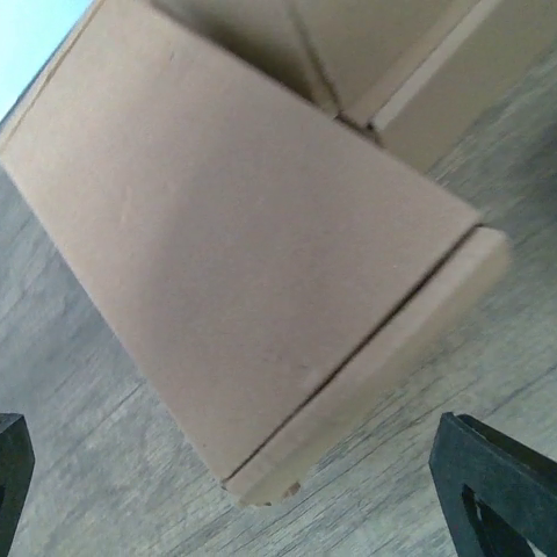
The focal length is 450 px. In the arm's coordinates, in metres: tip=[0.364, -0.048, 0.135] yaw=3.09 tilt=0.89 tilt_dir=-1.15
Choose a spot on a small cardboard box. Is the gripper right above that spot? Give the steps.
Small cardboard box: pixel (274, 267)
Going straight down, the gripper lands at: (267, 440)
Offset right in the image ≈ 0.005 m
Offset up in the image ≈ 0.043 m
Image right, in the arm's axes = (cos(yaw), sin(yaw)) = (cos(3.09), sin(3.09)) = (-0.999, 0.052)
Image up, in the arm's axes = (-sin(yaw), cos(yaw)) = (-0.052, -0.999)
Move = offset right × image right + offset up × image up = 0.005 × (-0.999, 0.052) + 0.043 × (-0.052, -0.999) = (-0.007, -0.043) m
Goal = tip + move = (0.364, -0.048) + (-0.007, -0.043) = (0.357, -0.091) m
Distance to move = √((-0.007)² + (-0.043)²) = 0.044 m
Lined up (within 0.02 m)? 0.044 ≥ 0.02, so no
